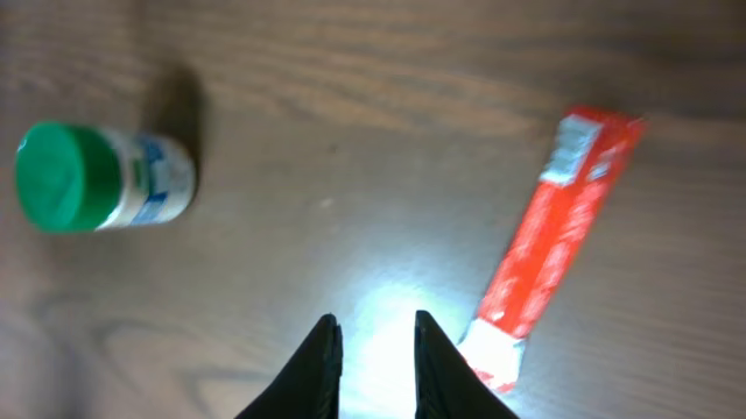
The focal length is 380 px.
In the image, to point at the red packet near (597, 140), up or down for the end effector? Answer in a sentence.
In the gripper's camera frame, the direction toward the red packet near (597, 140) is up.
how far ahead along the gripper direction is the green-lidded jar near (101, 179)
(in millimeters) Answer in a sentence.
Looking down the gripper's axis, the fingertips are behind the green-lidded jar near (101, 179) by 135 millimetres.
Approach-axis distance from fingertips to the red packet near (597, 140), please. (in millimeters) Answer in a sentence.
The forward offset of the red packet near (597, 140) from the gripper's fingertips along the approach axis is 109 millimetres.
